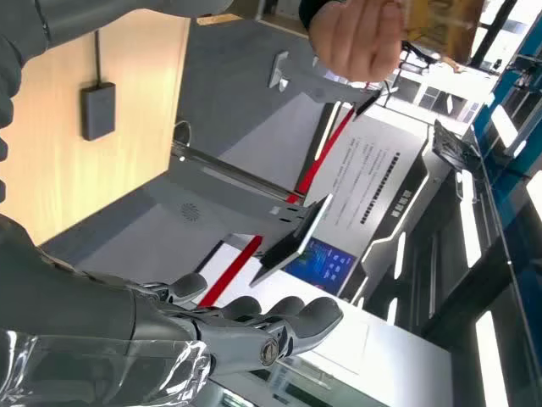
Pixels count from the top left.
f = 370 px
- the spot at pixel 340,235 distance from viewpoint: 6776 mm
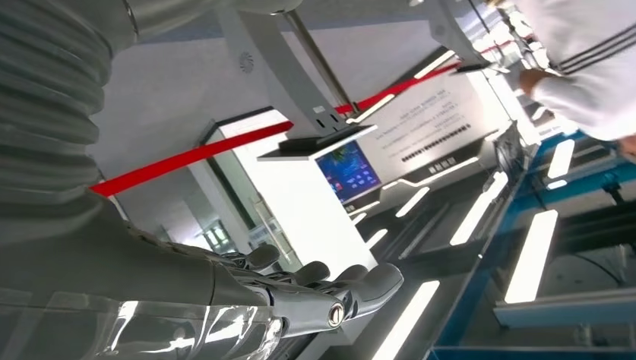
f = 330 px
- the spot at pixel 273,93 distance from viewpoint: 1450 mm
